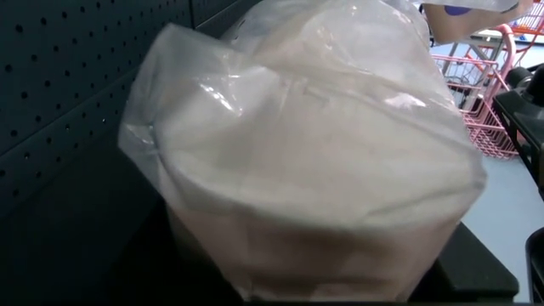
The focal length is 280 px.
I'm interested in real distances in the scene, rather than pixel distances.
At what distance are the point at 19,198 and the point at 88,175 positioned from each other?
0.058 m

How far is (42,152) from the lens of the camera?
274 mm

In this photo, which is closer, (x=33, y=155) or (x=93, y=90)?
(x=33, y=155)

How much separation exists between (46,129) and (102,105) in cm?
7.7

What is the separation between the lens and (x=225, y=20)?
2.327 ft

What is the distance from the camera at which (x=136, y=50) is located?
386 mm

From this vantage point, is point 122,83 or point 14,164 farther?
point 122,83

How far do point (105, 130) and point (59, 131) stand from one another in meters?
0.065

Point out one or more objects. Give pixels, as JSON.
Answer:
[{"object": "shelved tissue pack", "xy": [314, 170]}, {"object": "pink cart", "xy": [476, 102]}]

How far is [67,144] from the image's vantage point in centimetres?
29.9

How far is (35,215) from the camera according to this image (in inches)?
10.08

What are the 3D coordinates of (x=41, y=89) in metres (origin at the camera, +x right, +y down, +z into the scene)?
(-0.218, -0.068, 0.262)

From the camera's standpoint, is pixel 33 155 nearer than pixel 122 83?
Yes

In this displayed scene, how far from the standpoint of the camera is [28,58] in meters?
0.247

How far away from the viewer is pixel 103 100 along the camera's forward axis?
341mm

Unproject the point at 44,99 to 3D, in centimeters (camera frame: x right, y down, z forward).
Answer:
(-21.9, -5.9, 26.8)

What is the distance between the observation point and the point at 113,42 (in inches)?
13.49

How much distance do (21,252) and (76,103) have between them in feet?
0.512
